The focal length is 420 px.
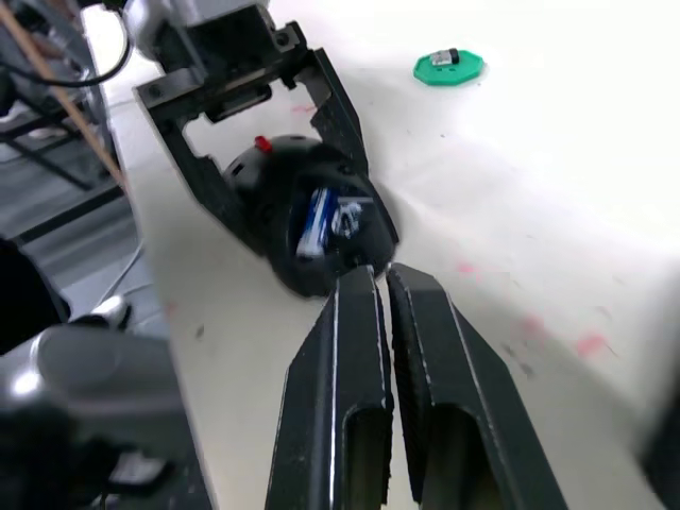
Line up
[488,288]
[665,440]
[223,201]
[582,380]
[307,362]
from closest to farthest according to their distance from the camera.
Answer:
[307,362] < [665,440] < [582,380] < [488,288] < [223,201]

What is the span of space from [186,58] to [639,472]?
21.7 cm

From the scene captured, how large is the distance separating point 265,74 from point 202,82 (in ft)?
0.101

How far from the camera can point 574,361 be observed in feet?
0.457

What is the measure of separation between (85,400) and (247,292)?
21.4 cm

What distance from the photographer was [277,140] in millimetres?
217

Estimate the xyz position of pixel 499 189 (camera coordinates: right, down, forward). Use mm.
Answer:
(78, -30, 200)

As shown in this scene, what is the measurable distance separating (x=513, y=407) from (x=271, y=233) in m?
0.139

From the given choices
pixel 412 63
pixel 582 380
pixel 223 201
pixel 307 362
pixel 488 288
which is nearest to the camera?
pixel 307 362

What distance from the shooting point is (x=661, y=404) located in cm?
12.4

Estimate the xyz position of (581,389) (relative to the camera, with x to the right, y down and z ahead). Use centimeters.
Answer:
(7.8, 4.5, 13.3)

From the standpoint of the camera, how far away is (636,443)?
0.119 metres

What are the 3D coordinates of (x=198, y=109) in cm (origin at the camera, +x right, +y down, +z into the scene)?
(-6.5, -6.5, 19.1)

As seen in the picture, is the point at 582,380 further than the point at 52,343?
No

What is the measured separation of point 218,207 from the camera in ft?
0.617

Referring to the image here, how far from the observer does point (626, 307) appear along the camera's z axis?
14.9cm

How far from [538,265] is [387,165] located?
9.7 cm

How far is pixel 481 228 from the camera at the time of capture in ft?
0.609

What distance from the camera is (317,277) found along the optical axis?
0.566ft

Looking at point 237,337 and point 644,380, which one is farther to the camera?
point 237,337

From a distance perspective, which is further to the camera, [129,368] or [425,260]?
[129,368]

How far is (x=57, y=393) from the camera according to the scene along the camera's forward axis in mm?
303

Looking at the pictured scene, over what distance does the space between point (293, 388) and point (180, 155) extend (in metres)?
0.151
